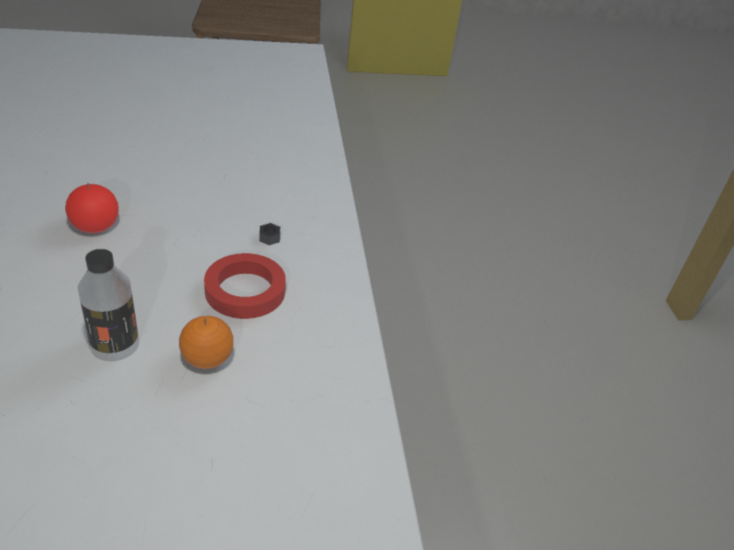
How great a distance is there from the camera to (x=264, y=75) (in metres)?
1.532

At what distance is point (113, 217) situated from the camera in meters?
1.046

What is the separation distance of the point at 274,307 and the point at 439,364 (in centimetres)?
104.1

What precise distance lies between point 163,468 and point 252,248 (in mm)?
399

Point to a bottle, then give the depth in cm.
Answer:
(107, 308), 82.0 cm

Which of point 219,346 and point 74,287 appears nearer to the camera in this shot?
point 219,346

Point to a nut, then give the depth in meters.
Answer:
[270,234], 1.079 meters

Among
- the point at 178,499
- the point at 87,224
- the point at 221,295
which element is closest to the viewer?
the point at 178,499

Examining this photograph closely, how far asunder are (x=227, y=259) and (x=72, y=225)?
24.1cm

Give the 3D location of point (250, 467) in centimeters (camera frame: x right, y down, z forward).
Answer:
(-13.0, 21.5, 78.2)

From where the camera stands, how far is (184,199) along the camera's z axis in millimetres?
1154

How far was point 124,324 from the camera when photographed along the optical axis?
850 mm

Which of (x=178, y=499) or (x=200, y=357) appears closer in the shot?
(x=178, y=499)

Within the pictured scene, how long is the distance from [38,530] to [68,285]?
0.372 m

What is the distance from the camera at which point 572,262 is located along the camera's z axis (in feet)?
7.749

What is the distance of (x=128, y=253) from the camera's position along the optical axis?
1.036 meters

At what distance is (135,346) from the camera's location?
0.890 meters

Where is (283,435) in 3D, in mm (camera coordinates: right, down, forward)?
(-97, 188, 820)

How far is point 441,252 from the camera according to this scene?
91.66 inches
